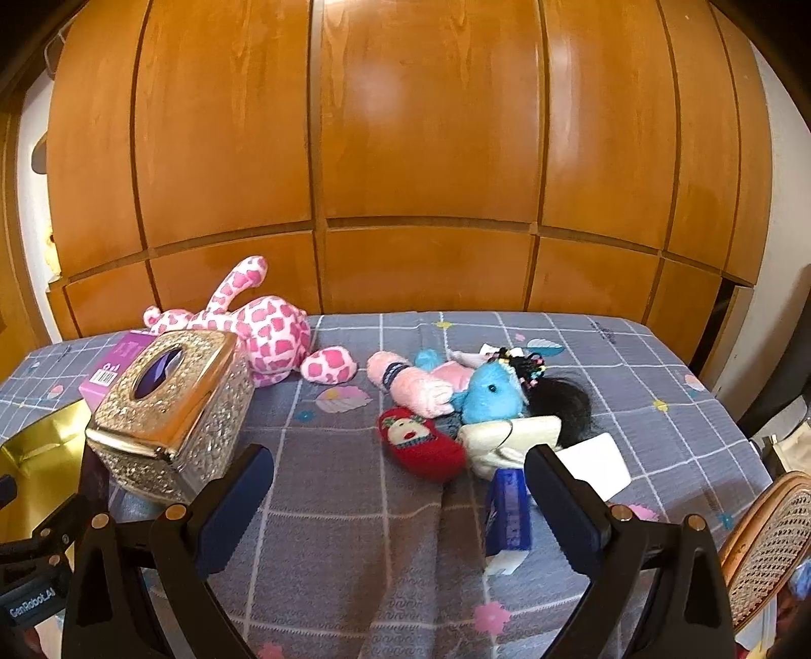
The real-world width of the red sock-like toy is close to 5.1 centimetres.
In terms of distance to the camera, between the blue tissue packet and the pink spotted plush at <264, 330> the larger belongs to the pink spotted plush.
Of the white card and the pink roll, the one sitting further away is the pink roll.
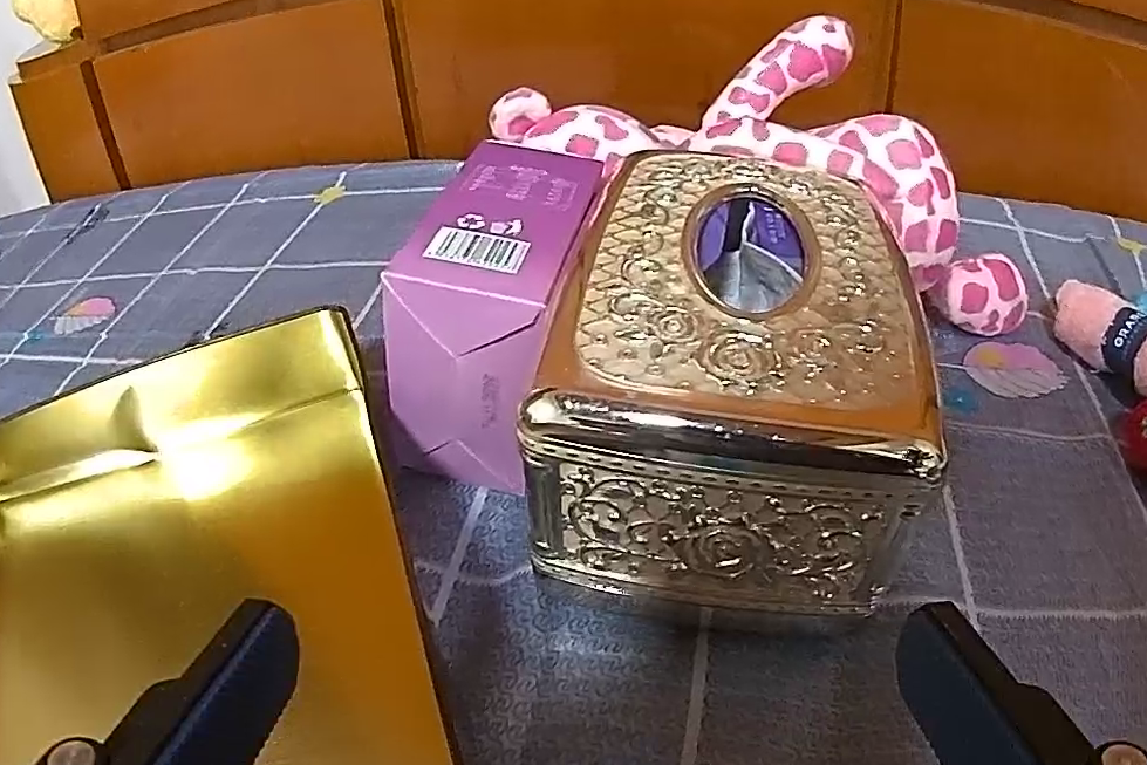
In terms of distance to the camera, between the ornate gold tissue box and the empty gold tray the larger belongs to the empty gold tray.
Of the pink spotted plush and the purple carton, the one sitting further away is the pink spotted plush.
